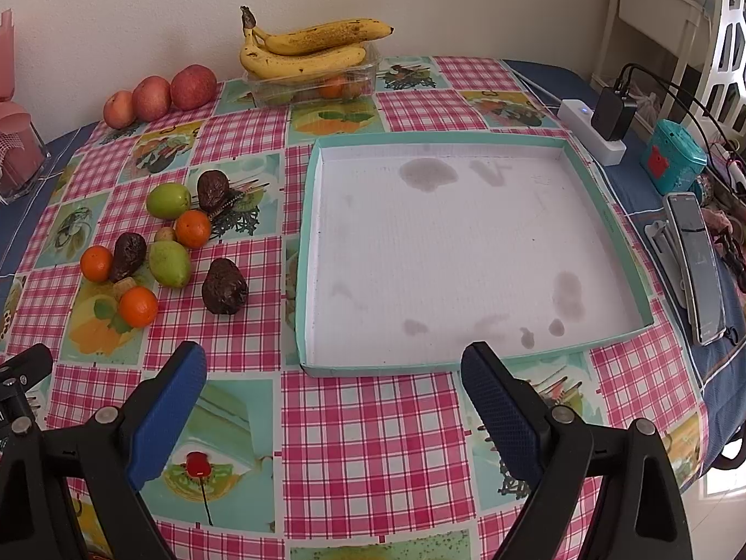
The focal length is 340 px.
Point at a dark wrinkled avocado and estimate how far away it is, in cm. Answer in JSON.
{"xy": [225, 287], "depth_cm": 24.0}
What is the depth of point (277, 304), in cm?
26.5
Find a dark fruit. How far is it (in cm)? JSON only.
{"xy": [213, 186], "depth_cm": 31.9}
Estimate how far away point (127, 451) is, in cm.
5.6
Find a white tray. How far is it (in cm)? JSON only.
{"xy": [437, 243], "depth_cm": 27.5}
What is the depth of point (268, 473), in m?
0.186
